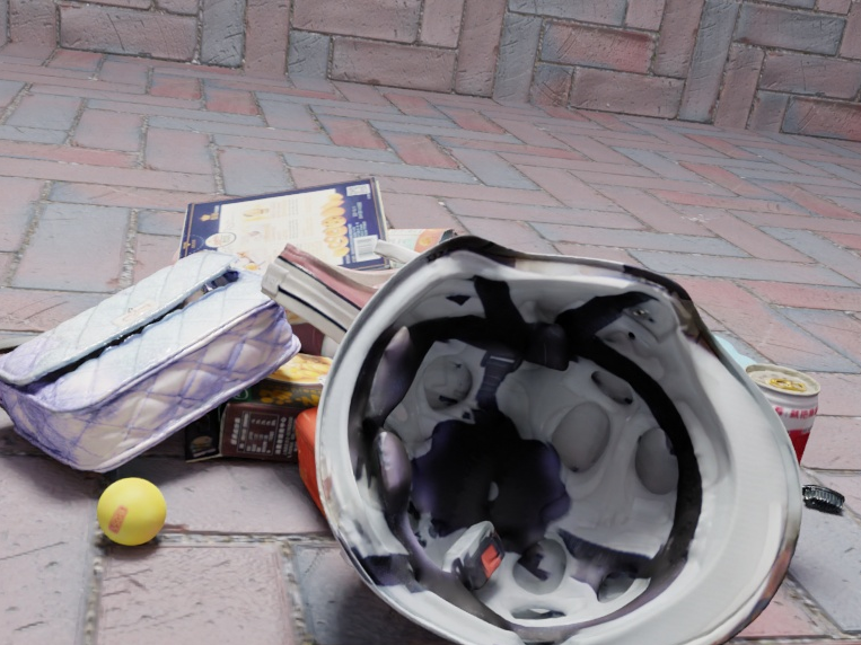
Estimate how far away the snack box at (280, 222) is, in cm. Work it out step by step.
Opposite edges: (182, 231), (388, 224)
Real size parallel to the image plane ≈ 18.1 cm
Size in the image = √((388 − 182)² + (231 − 224)²) = 206 px
Focal length ≈ 1040 px
Depth = focal length × real size / size in the image = 1040 × 18.1 / 206 = 91.4 cm
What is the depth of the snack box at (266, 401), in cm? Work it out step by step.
Opposite edges: (184, 458), (330, 363)
Real size parallel to the image plane ≈ 13.1 cm
Size in the image = √((330 − 184)² + (458 − 363)²) = 174 px
Depth = focal length × real size / size in the image = 1040 × 13.1 / 174 = 78.3 cm
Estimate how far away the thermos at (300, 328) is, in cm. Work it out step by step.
Opposite edges: (176, 253), (323, 352)
Real size parallel to the image plane ≈ 16.6 cm
Size in the image = √((323 − 176)² + (352 − 253)²) = 177 px
Depth = focal length × real size / size in the image = 1040 × 16.6 / 177 = 97.5 cm
